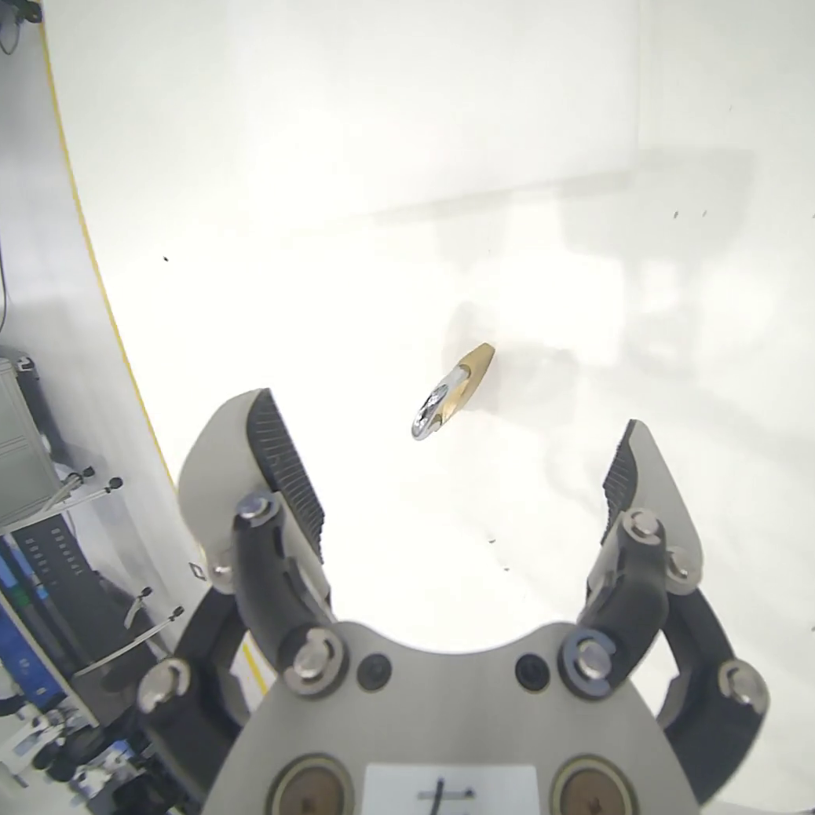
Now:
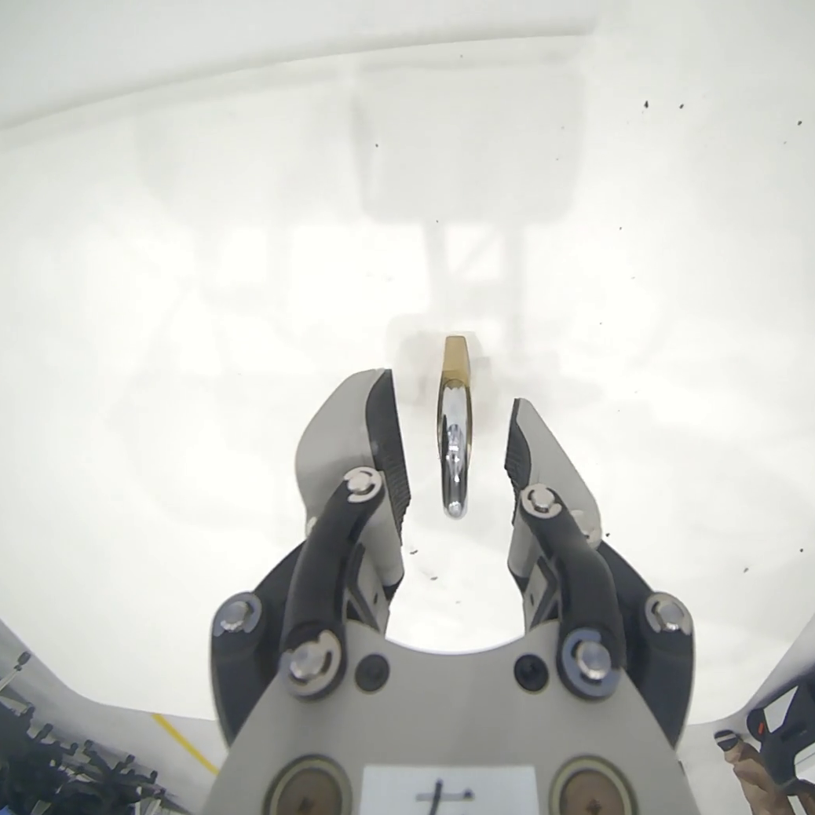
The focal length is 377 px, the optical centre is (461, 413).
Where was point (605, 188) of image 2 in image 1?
[646, 271]
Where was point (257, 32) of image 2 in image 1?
[426, 188]
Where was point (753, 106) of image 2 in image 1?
[769, 206]
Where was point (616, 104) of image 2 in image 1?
[652, 216]
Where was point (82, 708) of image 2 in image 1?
hidden
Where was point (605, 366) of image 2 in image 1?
[652, 403]
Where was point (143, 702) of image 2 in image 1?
hidden
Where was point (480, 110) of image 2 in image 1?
[555, 226]
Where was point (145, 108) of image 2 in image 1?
[362, 229]
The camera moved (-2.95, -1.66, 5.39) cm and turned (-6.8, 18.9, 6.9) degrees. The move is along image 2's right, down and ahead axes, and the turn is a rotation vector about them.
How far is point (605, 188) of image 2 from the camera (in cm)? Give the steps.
Match in image 1: (646, 271)
Lens distortion: small
Without the rotation = (646, 271) rotated by (6.8, -18.9, -6.9) degrees = (495, 220)
Disparity in x = 495 - 605 = -110 px
Pixels from centre = 495 - 461 = 34 px
Depth = (focal length * move right - pixels from centre * move ahead) / disparity = (377 * (-2.95) - 34 * 5.39) / (-110) = (-1112.15 - 183.26) / (-110) = -1295.41 / (-110) = 11.8 cm
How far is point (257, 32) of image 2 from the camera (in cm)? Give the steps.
Match in image 1: (426, 188)
Lens distortion: too large to triangulate
Estimated depth ≈ 9.6 cm
